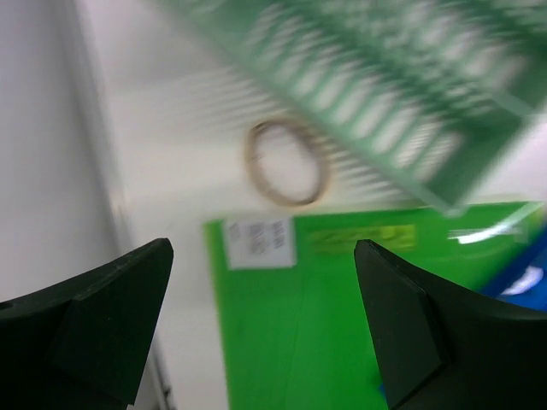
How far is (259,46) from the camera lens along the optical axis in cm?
33.1

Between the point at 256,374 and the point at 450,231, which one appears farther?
the point at 256,374

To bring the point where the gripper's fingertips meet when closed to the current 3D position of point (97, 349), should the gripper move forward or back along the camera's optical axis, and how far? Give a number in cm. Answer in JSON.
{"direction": "back", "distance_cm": 6.1}

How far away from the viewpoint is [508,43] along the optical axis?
0.284m

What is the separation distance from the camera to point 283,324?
35.6 centimetres

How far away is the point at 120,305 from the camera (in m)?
0.102

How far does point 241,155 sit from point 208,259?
0.119m

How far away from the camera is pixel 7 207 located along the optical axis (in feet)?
1.177

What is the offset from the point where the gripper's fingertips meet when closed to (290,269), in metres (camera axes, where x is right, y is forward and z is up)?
(0.020, 0.196, -0.046)

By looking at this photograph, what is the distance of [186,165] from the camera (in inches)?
14.38

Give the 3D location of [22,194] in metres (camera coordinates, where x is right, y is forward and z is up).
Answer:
(-0.289, 0.377, 0.017)

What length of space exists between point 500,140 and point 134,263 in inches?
10.68

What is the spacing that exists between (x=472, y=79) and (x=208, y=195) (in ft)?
0.907

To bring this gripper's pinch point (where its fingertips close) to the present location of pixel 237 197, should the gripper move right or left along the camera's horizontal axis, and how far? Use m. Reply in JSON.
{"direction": "left", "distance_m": 0.035}

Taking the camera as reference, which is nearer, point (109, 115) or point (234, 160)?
point (234, 160)

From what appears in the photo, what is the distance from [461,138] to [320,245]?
0.538 ft

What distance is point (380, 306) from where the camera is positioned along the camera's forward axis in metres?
0.116

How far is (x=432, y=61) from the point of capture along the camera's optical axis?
29.9cm

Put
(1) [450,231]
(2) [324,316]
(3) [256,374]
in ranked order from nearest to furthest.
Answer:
(1) [450,231], (2) [324,316], (3) [256,374]

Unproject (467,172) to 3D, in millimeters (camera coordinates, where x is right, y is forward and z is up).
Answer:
(154, 267, 29)

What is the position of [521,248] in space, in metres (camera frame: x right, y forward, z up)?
(0.219, 0.294, -0.035)

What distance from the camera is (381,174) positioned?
32.2 centimetres

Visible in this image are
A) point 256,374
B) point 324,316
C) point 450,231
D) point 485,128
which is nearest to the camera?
point 485,128

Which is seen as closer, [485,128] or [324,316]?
[485,128]

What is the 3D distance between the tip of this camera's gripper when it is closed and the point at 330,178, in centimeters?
19.8

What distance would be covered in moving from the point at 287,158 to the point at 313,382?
0.788 ft

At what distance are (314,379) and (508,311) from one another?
33.0 cm
